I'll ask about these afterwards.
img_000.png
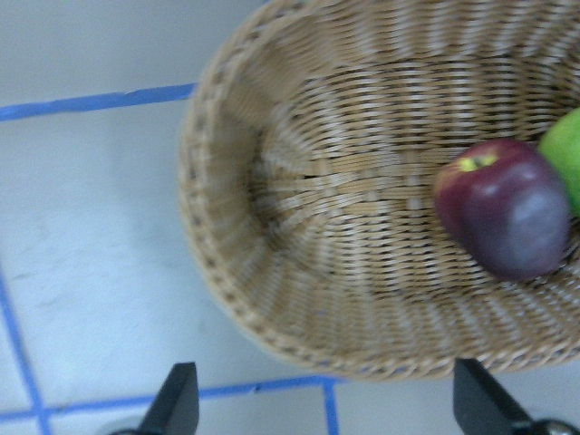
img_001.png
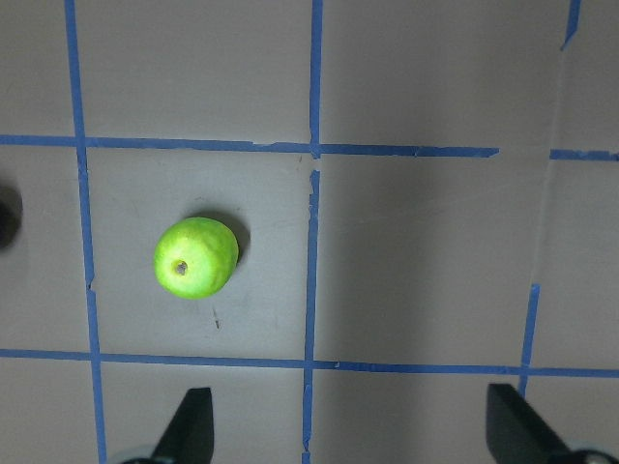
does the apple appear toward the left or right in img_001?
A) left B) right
A
